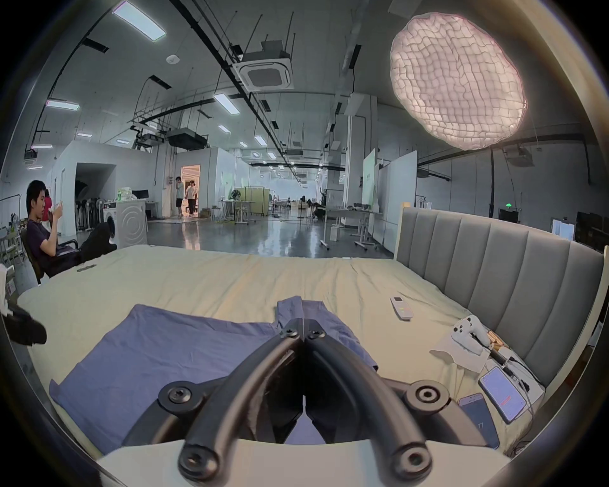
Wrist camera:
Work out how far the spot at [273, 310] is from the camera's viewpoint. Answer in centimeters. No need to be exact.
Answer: 52
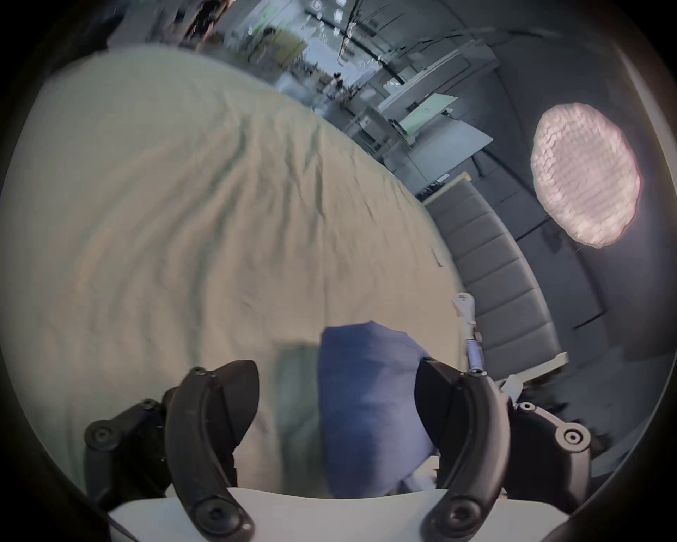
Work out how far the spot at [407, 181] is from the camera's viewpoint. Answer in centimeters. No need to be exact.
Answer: 295
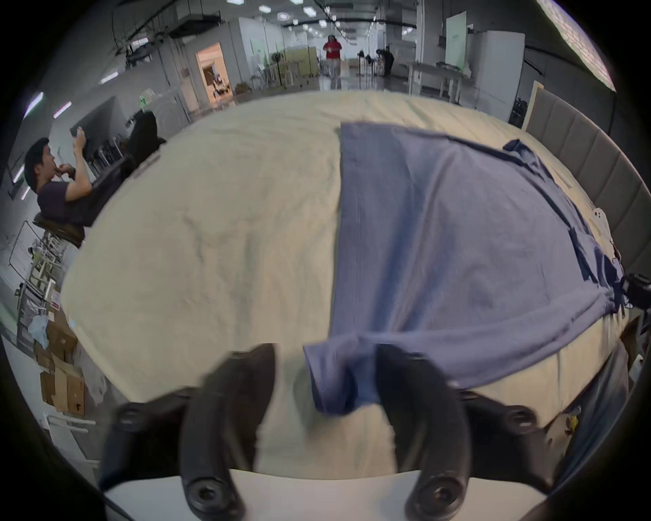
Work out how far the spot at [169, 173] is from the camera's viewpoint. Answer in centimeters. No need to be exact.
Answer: 35
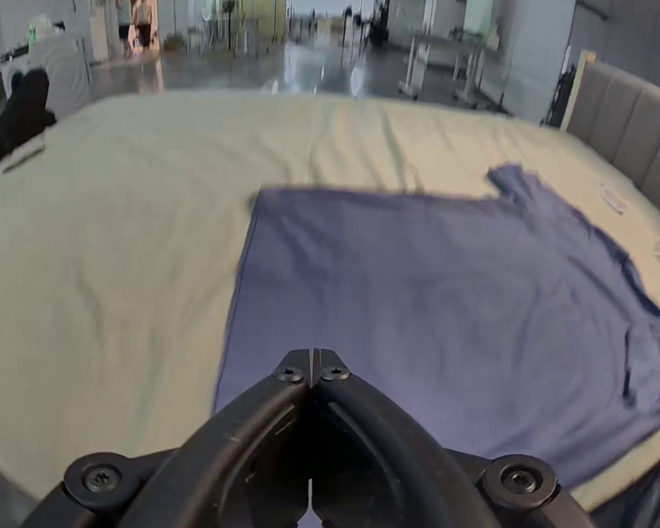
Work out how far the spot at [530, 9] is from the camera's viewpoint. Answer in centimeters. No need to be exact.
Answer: 196
